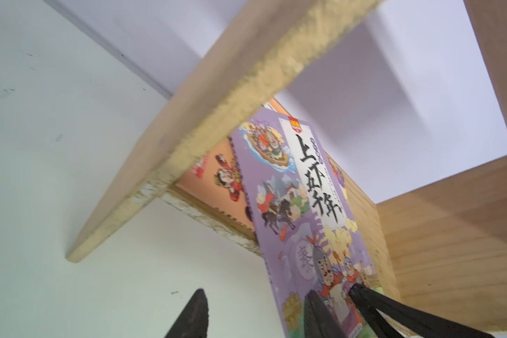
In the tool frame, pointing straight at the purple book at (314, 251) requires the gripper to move down.
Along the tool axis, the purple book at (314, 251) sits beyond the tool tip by 9.3cm.
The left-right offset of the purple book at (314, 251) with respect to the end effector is 5.1cm to the right.
